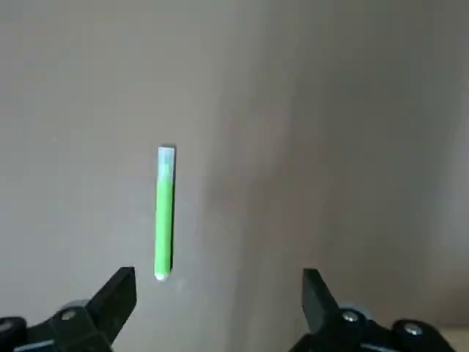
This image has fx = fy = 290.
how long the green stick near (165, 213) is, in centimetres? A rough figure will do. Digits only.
14
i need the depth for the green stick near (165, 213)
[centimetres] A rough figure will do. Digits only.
28
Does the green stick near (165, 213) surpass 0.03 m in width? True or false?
False
